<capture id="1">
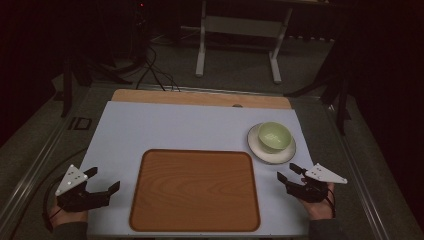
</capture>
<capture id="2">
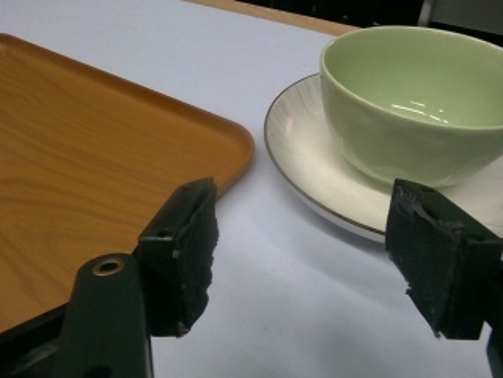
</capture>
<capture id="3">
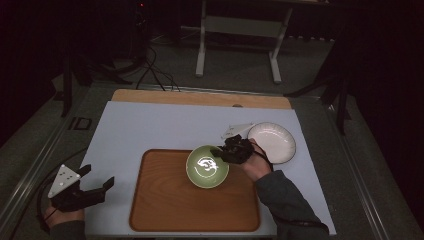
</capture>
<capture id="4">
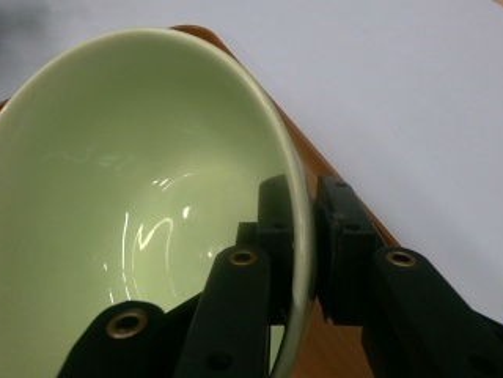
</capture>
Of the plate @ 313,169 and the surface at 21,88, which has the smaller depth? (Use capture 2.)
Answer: plate @ 313,169
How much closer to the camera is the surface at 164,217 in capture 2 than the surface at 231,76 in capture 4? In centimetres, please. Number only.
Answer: 2.7
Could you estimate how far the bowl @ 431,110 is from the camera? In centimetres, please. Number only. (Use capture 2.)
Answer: 23.6
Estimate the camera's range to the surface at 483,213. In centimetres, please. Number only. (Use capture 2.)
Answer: 19.5
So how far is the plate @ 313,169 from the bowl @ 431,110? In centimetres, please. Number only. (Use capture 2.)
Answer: 9.6
